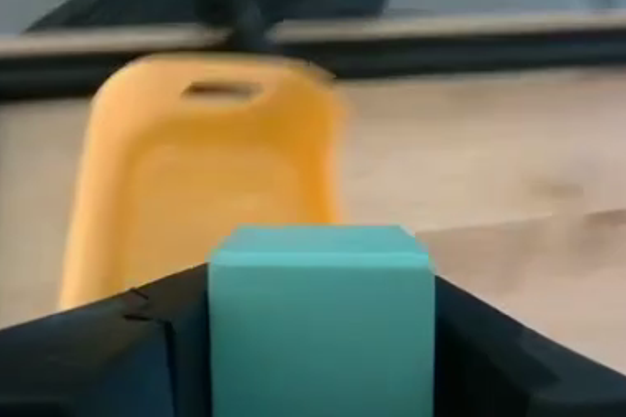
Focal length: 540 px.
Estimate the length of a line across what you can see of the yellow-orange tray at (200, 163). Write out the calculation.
Actual span ~ 11.5 cm
Edges: (75, 193), (340, 107)
Apparent span = sqrt((340 - 75)**2 + (193 - 107)**2) = 279 px
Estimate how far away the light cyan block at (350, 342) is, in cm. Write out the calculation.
Actual span ~ 3.2 cm
Edges: (210, 342), (434, 342)
Apparent span = 434 - 210 = 224 px
Depth = focal length * actual span / apparent span = 540 * 3.2 / 224 = 7.7 cm
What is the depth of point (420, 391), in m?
0.076
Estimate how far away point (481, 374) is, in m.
0.066
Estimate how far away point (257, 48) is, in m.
0.275
